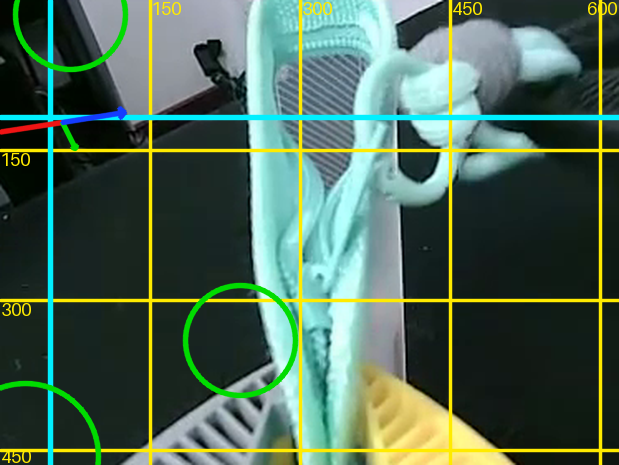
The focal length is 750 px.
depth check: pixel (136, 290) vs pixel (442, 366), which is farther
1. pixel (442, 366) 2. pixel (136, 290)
2
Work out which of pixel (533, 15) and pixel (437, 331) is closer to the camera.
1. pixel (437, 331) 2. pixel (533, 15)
1
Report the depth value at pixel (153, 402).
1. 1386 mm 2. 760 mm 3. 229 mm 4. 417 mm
4
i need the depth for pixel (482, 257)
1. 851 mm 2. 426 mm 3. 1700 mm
2
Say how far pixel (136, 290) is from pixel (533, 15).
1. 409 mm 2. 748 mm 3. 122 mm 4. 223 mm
1
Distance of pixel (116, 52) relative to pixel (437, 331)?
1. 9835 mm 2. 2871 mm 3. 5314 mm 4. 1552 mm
4
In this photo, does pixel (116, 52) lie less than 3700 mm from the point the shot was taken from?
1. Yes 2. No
1
